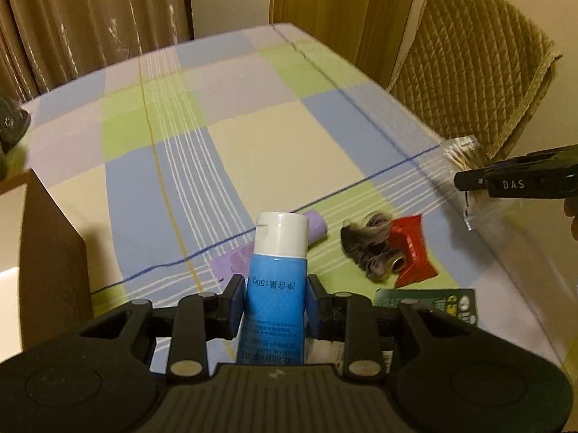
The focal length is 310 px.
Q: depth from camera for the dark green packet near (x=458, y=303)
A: about 22.4 centimetres
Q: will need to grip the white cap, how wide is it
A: about 2.5 centimetres
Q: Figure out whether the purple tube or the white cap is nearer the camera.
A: the white cap
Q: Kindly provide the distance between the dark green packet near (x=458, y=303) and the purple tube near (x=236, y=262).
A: about 20.4 centimetres
